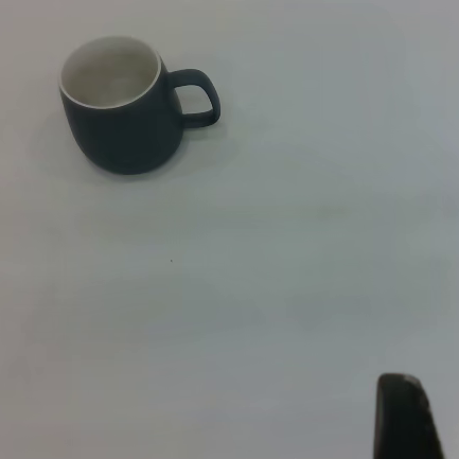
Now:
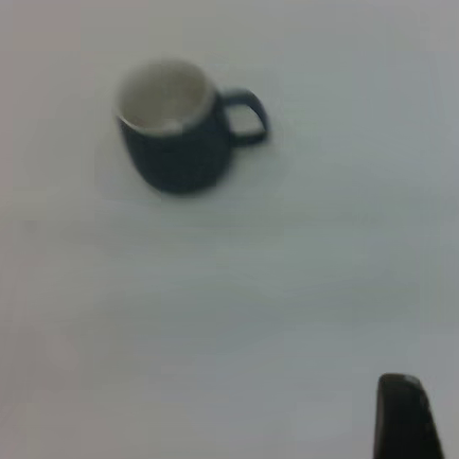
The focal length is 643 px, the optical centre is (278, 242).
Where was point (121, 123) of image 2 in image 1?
[66, 100]
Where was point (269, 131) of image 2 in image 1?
[220, 114]
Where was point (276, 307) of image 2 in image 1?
[225, 291]
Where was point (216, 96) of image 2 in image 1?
[166, 76]
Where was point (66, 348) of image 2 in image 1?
[5, 332]
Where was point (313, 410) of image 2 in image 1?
[260, 394]
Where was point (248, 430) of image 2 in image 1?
[194, 415]
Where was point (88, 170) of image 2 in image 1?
[32, 149]
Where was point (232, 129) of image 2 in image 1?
[182, 111]
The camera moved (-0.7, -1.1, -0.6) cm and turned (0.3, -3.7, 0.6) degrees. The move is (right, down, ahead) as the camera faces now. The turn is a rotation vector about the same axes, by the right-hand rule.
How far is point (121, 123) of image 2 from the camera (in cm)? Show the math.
Same point in image 1: (66, 100)
Lens distortion: small
With the camera's turn undone = (66, 100) rotated by (-0.3, 3.7, -0.6) degrees = (110, 108)
Parallax in y = 108 − 123 = -15 px
Pixels from centre = 108 − 242 = -134 px
Depth = (focal length × move down − pixels from centre × move ahead) ÷ parallax = (643 × (-1.1) − (-134) × (-0.6)) ÷ (-15) = (-707.3 − 80.4) ÷ (-15) = -787.7 ÷ (-15) = 52.5 cm
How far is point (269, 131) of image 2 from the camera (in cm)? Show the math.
Same point in image 1: (220, 114)
Lens distortion: small
With the camera's turn undone = (220, 114) rotated by (-0.3, 3.7, -0.6) degrees = (260, 118)
Parallax in y = 118 − 131 = -13 px
Pixels from centre = 118 − 242 = -124 px
Depth = (focal length × move down − pixels from centre × move ahead) ÷ parallax = (643 × (-1.1) − (-124) × (-0.6)) ÷ (-13) = (-707.3 − 74.4) ÷ (-13) = -781.7 ÷ (-13) = 60.1 cm
